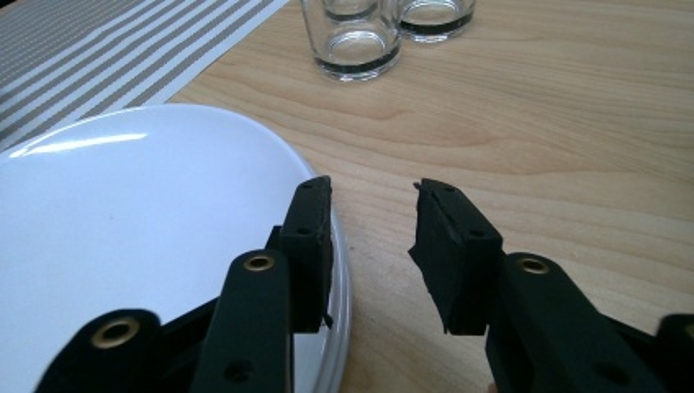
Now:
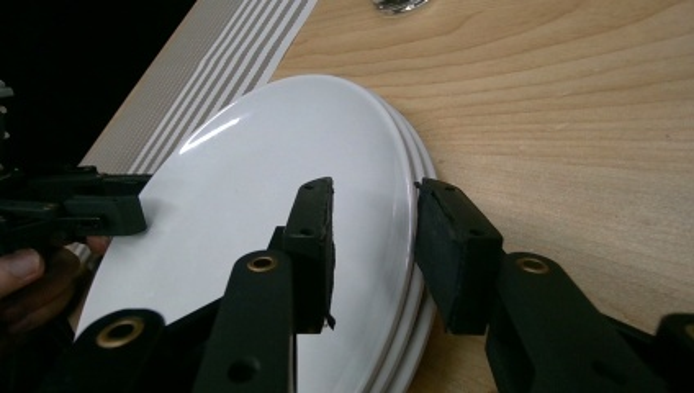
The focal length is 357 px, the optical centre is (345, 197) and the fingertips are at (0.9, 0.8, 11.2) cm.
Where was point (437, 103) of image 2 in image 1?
[358, 186]
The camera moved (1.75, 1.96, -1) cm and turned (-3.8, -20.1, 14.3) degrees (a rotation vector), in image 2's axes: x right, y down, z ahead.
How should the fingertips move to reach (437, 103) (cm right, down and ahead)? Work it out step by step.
Match in image 1: (358, 186)
Lens distortion: small
Without the rotation = (358, 186) rotated by (3.8, 20.1, -14.3) degrees = (483, 141)
Shift in x = 483 - 437 = 46 px
Pixels from centre = 483 - 345 = 138 px
Depth = (focal length * move right - pixels from centre * move ahead) / shift = (357 * 1.75 - 138 * (-1)) / 46 = (624.75 - (-138)) / 46 = 762.75 / 46 = 16.6 cm
Right of the camera = (x - centre x) * depth / focal length = (437 - 345) * 16.6 / 357 = 4.3 cm
Down from the camera = (y - centre y) * depth / focal length = (103 - 197) * 16.6 / 357 = -4.4 cm
Offset = (right, down, depth) - fingertips = (4.3, -4.4, 16.6) - (0.9, 0.8, 11.2) = (3.4, -5.2, 5.4) cm
Between the fingers? no
